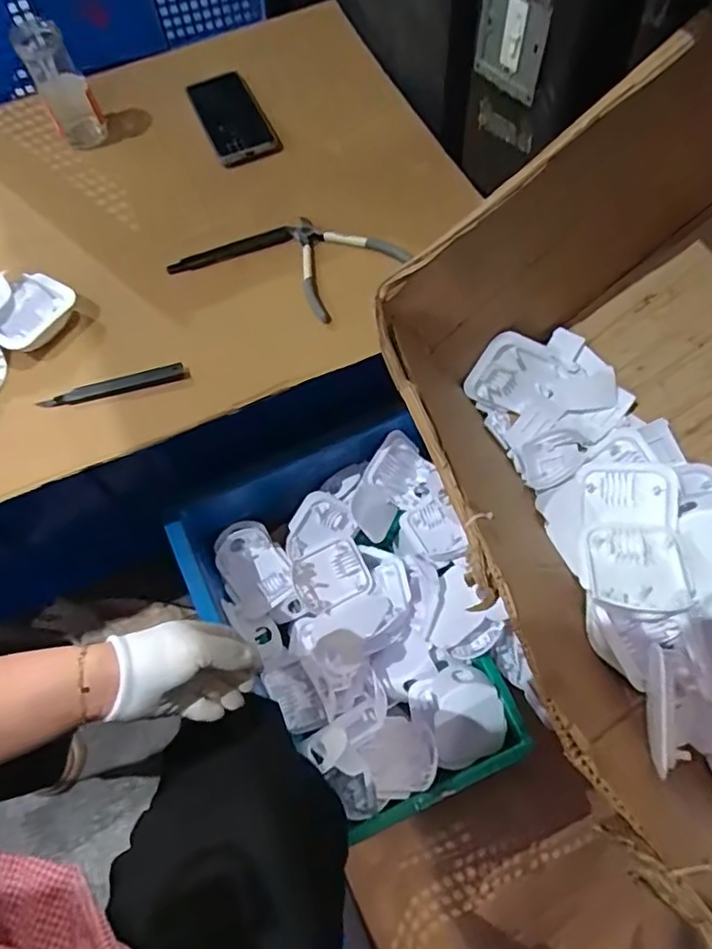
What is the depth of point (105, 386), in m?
0.584
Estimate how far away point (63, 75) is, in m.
0.670
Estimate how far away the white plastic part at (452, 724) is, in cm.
71.4
